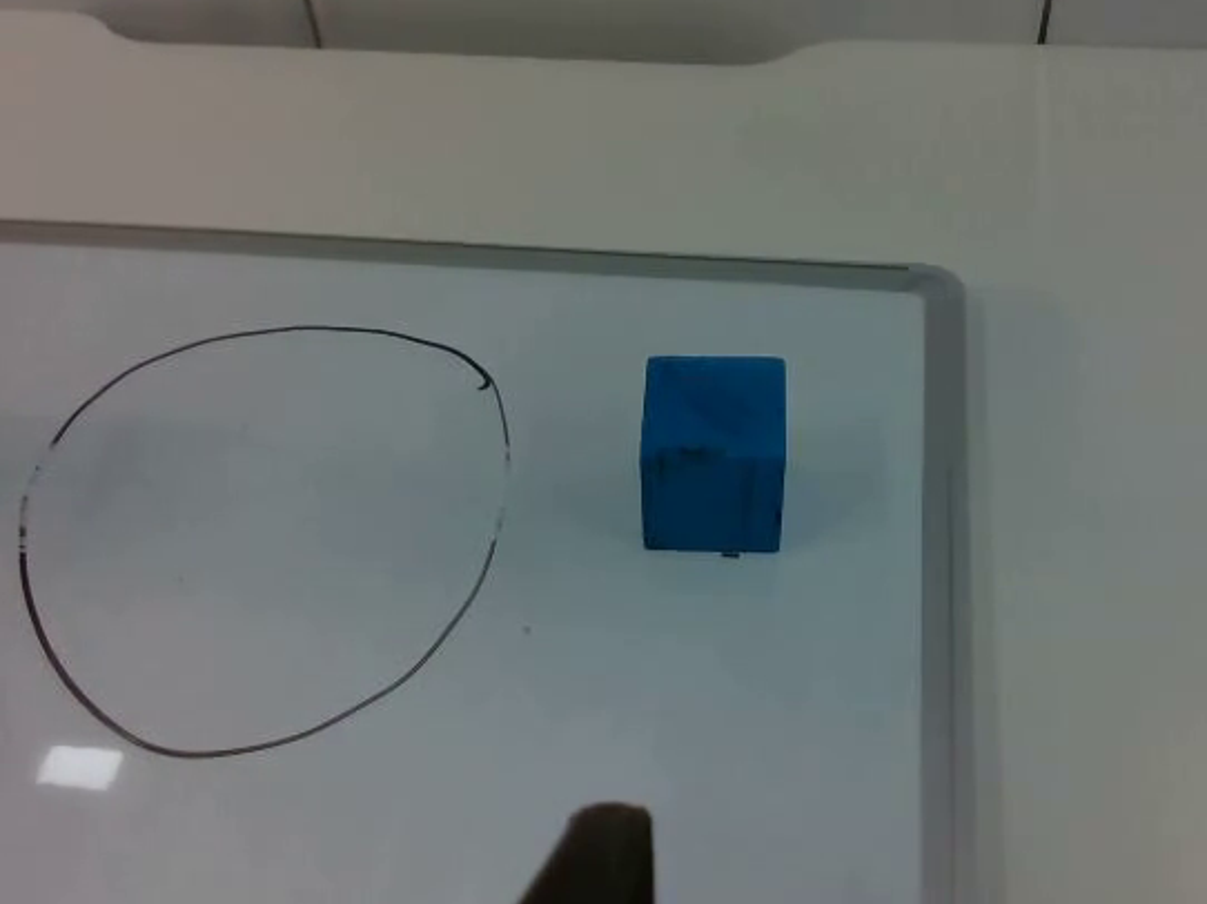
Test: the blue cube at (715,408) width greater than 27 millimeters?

Yes

